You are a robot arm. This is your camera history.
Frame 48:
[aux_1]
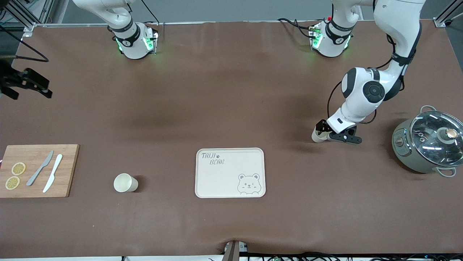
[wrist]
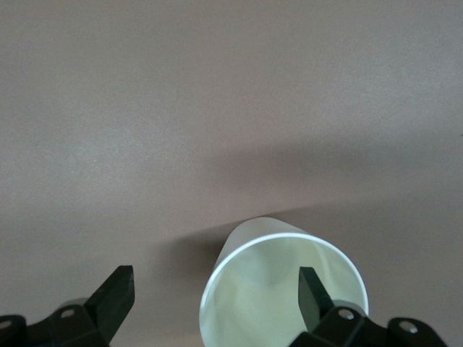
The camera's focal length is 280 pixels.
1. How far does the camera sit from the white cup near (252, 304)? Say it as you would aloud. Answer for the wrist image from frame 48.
Seven inches
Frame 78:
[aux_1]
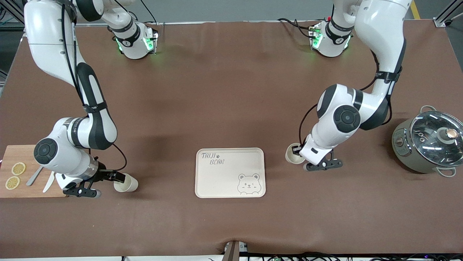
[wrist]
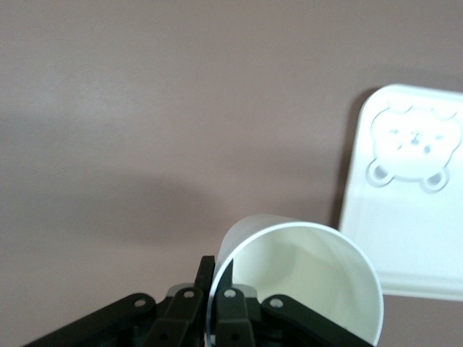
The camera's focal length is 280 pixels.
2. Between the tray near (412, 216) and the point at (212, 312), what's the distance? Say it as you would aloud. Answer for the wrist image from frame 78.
Eleven inches
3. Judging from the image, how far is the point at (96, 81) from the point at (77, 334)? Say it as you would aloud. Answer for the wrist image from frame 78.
Ten inches
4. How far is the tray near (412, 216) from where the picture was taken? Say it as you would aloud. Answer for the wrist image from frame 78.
Twelve inches
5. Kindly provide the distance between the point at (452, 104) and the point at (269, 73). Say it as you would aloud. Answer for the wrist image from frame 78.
Eight inches
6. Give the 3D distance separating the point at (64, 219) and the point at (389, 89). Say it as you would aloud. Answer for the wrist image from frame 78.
Fourteen inches
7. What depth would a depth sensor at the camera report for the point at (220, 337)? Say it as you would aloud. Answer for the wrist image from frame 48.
Six inches
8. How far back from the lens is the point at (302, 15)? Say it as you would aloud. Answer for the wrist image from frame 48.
Eight inches
